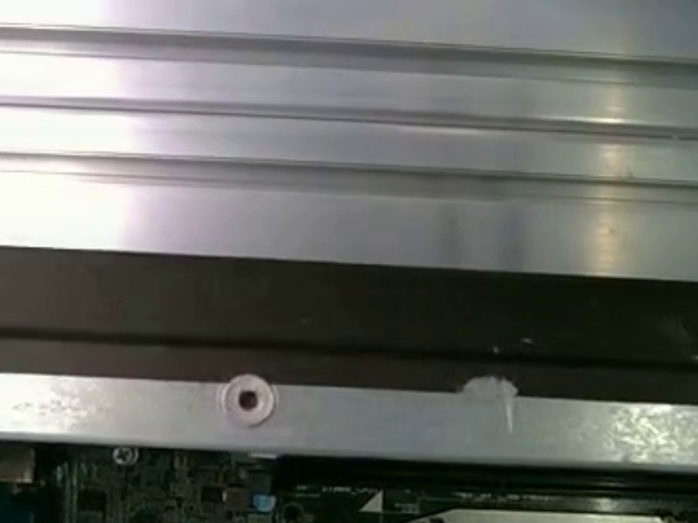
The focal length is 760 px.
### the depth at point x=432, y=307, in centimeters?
The camera is separated from point x=432, y=307 by 7.2cm.

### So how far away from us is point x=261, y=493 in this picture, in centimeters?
The distance from the camera to point x=261, y=493 is 20.1cm.

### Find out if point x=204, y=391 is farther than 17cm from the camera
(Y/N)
N.

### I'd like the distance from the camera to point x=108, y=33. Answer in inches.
The camera is separated from point x=108, y=33 by 9.7in.

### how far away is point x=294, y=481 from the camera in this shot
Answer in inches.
The camera sees point x=294, y=481 at a depth of 8.3in.

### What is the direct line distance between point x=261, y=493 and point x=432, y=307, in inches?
Measured in 3D, the distance from point x=261, y=493 to point x=432, y=307 is 5.7in.

